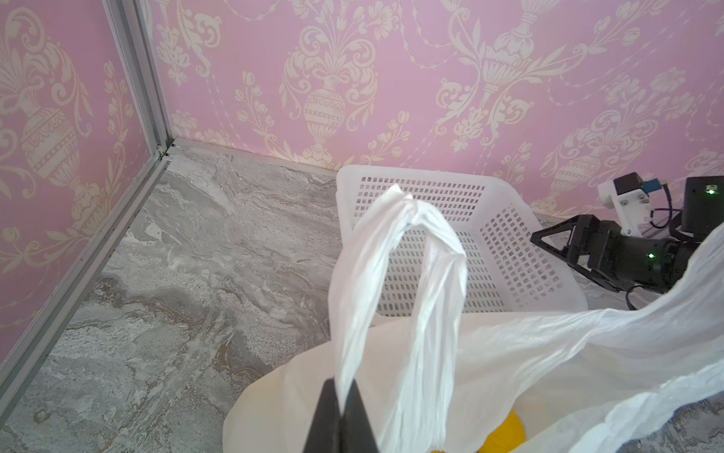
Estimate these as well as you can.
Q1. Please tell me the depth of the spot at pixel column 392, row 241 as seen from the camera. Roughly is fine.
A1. About 97 mm.

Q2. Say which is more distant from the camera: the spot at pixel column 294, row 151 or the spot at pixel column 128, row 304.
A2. The spot at pixel column 294, row 151.

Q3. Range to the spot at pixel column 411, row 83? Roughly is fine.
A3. About 529 mm.

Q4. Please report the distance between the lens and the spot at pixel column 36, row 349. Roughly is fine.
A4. About 315 mm.

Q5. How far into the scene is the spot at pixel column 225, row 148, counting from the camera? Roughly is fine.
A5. About 594 mm.

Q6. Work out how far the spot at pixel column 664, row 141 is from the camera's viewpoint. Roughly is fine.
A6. About 620 mm.

